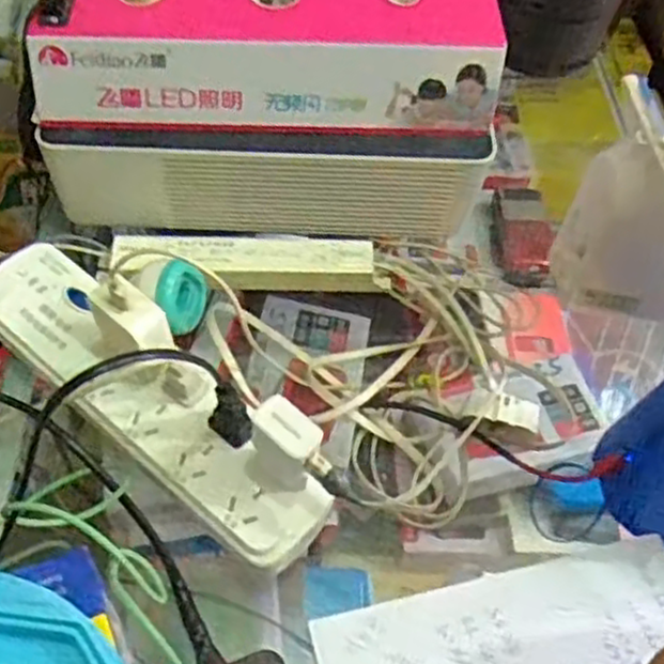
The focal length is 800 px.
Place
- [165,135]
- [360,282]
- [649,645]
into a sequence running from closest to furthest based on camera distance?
[649,645], [165,135], [360,282]

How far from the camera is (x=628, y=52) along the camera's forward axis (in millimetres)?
1129

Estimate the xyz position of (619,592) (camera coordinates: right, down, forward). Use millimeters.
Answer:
(160, 146, 473)

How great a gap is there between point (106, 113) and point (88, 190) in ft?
0.214

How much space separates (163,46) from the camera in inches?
18.96

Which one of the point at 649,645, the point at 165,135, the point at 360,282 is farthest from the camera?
the point at 360,282

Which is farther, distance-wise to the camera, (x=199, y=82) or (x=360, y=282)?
(x=360, y=282)

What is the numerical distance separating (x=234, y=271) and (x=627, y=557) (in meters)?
0.302

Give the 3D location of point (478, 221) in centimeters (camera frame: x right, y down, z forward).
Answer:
(16.6, -12.6, 92.4)

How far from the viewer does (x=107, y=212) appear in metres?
0.570

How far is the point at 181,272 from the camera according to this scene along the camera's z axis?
1.739 ft

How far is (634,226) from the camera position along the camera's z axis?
1.651ft

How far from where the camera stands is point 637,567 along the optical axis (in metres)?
0.480

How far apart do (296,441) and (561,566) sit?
0.585 feet

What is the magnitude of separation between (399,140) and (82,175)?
0.711 feet

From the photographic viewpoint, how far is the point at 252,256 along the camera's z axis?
1.844ft

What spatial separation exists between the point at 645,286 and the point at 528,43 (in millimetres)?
272

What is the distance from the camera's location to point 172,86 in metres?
0.499

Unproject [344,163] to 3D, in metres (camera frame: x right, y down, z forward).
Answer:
(0.008, -0.112, 0.526)

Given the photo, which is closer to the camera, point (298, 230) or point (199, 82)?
point (199, 82)

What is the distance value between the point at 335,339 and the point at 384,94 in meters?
0.227

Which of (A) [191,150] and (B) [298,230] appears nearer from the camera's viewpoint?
(A) [191,150]

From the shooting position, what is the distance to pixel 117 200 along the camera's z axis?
561 mm
